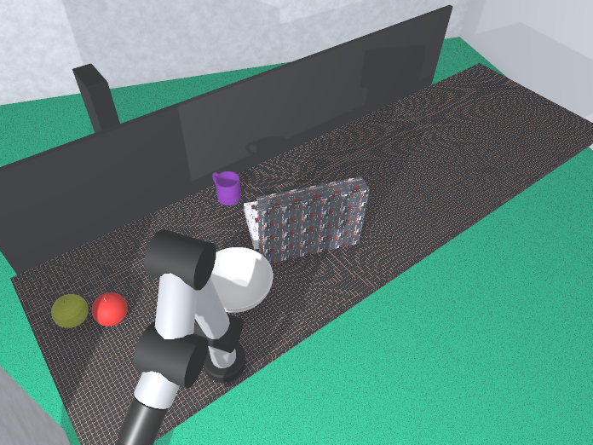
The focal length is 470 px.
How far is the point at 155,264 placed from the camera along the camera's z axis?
0.683 metres

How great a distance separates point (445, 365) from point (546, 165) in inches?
39.23

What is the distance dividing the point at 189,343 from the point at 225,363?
0.415 meters

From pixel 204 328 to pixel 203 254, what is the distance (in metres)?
0.279

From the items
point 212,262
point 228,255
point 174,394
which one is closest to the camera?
point 174,394

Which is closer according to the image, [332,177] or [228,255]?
[228,255]

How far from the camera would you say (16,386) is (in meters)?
1.511

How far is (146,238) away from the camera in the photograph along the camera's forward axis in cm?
136.1

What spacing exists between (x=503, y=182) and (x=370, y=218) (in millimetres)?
495

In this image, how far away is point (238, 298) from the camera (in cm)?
122.8

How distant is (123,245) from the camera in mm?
1340

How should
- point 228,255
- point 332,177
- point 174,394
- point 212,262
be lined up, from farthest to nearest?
point 332,177, point 228,255, point 212,262, point 174,394

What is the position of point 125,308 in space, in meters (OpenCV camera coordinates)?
(-0.422, 0.212, 1.153)

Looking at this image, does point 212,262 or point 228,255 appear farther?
point 228,255

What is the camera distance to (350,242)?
135.7 centimetres

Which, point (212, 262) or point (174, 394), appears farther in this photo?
point (212, 262)

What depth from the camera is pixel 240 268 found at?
4.194 ft

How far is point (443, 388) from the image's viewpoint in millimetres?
2053

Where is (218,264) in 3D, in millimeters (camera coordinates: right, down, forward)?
(-210, 114, 1260)

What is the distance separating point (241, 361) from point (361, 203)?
1.650 ft

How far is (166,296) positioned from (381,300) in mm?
1799

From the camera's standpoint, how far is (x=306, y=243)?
129.6 centimetres

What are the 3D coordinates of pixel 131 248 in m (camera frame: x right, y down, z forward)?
(-0.471, 0.075, 1.335)
